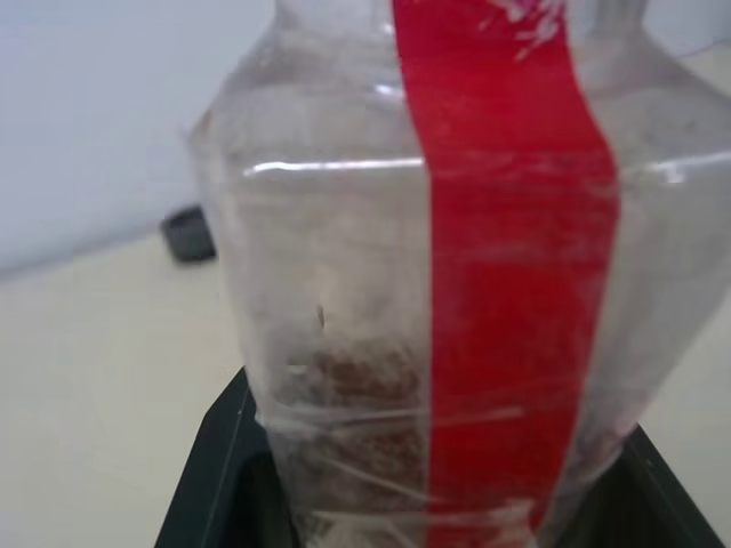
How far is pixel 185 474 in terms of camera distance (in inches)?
2.58

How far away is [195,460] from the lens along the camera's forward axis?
0.212ft

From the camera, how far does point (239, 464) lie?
0.198ft

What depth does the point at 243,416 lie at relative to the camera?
67mm

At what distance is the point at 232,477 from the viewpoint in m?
0.059

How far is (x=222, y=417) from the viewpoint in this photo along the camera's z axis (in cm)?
7.2

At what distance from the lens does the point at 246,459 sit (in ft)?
0.200

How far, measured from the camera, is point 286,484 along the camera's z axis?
0.070 meters
